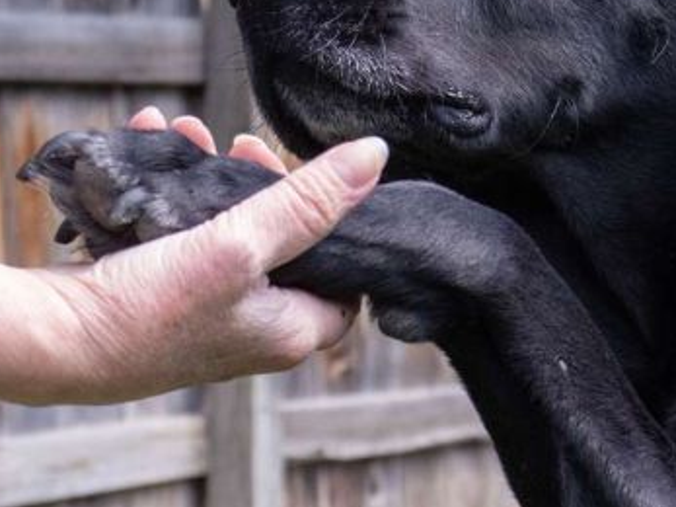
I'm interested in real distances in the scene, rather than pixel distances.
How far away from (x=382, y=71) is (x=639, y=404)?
28.4 inches

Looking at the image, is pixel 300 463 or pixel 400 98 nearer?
pixel 400 98

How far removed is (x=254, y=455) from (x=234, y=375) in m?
3.50

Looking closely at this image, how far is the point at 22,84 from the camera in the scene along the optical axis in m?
5.53

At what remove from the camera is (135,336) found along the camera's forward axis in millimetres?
2311

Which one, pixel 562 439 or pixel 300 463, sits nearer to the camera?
pixel 562 439

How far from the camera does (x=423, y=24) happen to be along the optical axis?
9.22 feet

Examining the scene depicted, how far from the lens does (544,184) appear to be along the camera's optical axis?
2886 millimetres

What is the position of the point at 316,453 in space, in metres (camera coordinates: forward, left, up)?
(6.26, 0.06, -0.59)

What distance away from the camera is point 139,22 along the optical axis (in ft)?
19.0

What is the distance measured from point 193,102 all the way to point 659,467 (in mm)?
3984

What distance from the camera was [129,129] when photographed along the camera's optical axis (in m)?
2.31

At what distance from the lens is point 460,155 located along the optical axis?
283 centimetres

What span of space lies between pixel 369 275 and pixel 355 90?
0.59 meters

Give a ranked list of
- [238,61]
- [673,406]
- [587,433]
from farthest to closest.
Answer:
1. [238,61]
2. [673,406]
3. [587,433]

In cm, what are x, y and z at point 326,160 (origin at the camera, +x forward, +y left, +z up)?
(218, 1, 9)

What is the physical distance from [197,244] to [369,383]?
14.2ft

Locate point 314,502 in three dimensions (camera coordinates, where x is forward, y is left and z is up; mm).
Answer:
(6384, 71, -753)

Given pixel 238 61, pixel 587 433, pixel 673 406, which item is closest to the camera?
pixel 587 433

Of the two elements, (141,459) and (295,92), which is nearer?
(295,92)

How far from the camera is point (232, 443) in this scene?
5.98 m

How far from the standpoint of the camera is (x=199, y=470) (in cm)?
602

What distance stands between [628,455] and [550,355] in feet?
0.45
